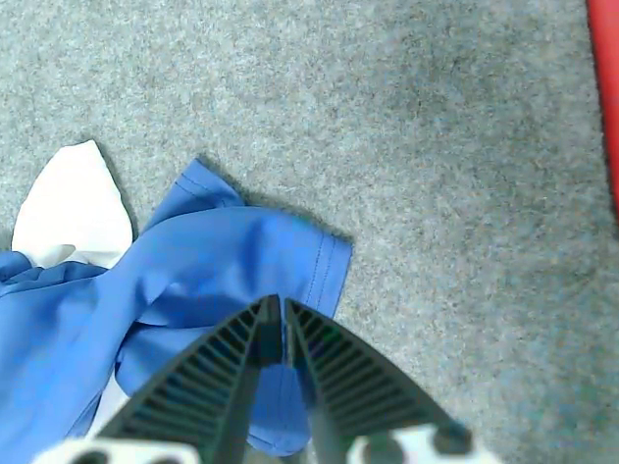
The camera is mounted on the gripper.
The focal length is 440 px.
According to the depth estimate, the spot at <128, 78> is 269 mm from the camera.
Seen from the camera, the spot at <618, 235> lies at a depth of 237 mm.
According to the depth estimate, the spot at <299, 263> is 248 mm from the camera.
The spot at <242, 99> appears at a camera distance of 259 mm.
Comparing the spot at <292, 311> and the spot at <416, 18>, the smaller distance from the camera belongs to the spot at <292, 311>.
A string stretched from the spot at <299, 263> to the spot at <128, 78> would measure 154 mm.
